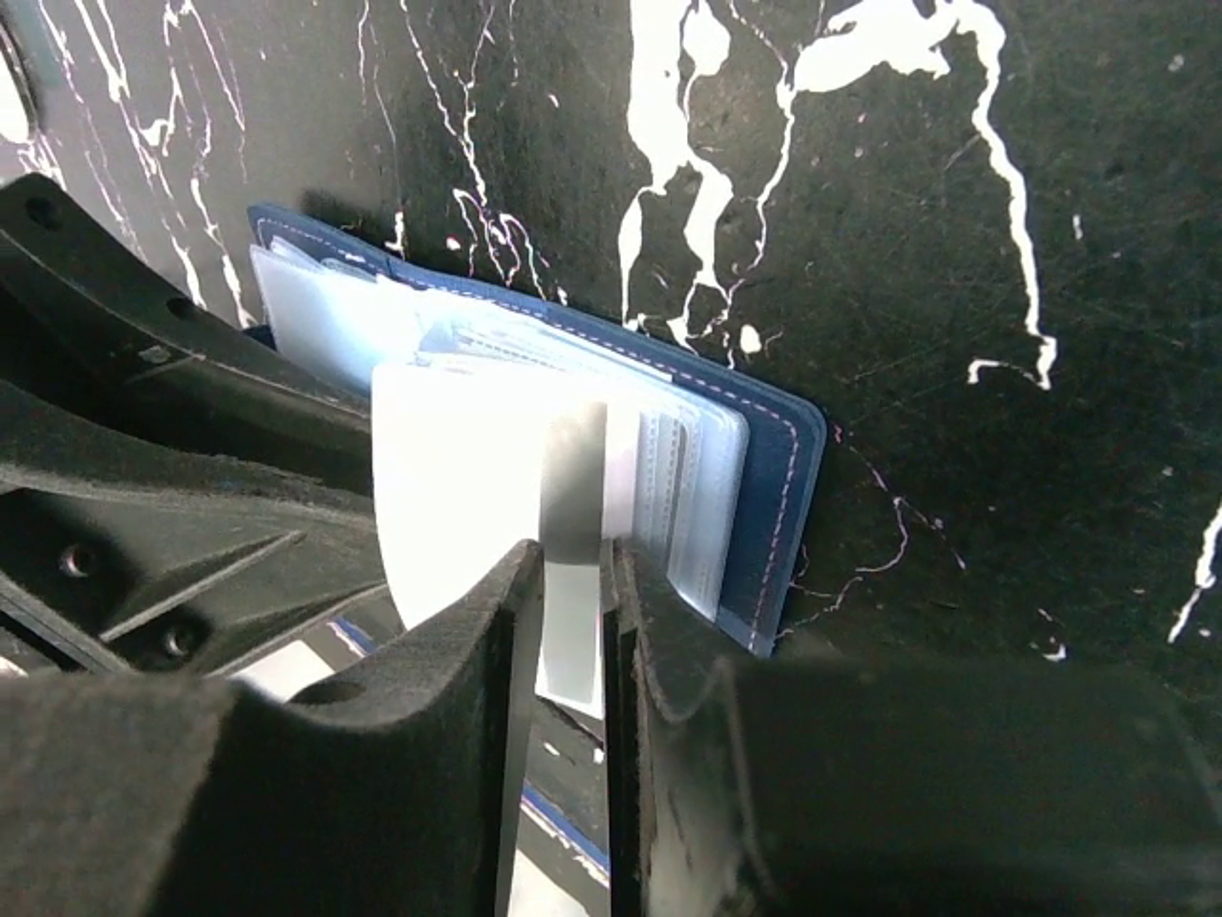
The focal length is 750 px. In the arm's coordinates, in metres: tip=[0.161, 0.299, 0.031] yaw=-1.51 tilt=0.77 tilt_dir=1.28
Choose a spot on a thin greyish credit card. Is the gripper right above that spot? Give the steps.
Thin greyish credit card: at (573, 478)
Going straight down, the gripper lands at: (584, 540)
Error right in the image ≈ -0.004 m
Error up in the image ≈ 0.014 m
Image right, in the arm's axes = (cos(yaw), sin(yaw)) = (cos(-1.51), sin(-1.51)) = (0.061, -0.998)
Image up, in the arm's axes = (-sin(yaw), cos(yaw)) = (0.998, 0.061)
Move = error right × image right + error up × image up = -0.004 × (0.061, -0.998) + 0.014 × (0.998, 0.061) = (0.014, 0.005) m
Goal = tip + move = (0.161, 0.299) + (0.014, 0.005) = (0.175, 0.304) m
Length of the move = √(0.014² + 0.005²) = 0.015 m
Lined up (within 0.02 m)? 0.015 < 0.02, so yes
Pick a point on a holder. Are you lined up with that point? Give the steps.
Holder: at (776, 478)
Going straight down, the gripper lands at: (584, 540)
Error right in the image ≈ 0.032 m
Error up in the image ≈ 0.026 m
Image right, in the arm's axes = (cos(yaw), sin(yaw)) = (cos(-1.51), sin(-1.51)) = (0.061, -0.998)
Image up, in the arm's axes = (-sin(yaw), cos(yaw)) = (0.998, 0.061)
Move = error right × image right + error up × image up = 0.032 × (0.061, -0.998) + 0.026 × (0.998, 0.061) = (0.028, -0.030) m
Goal = tip + move = (0.161, 0.299) + (0.028, -0.030) = (0.189, 0.269) m
Length of the move = √(0.028² + (-0.030)²) = 0.041 m
Lined up (within 0.02 m)? 0.041 ≥ 0.02, so no
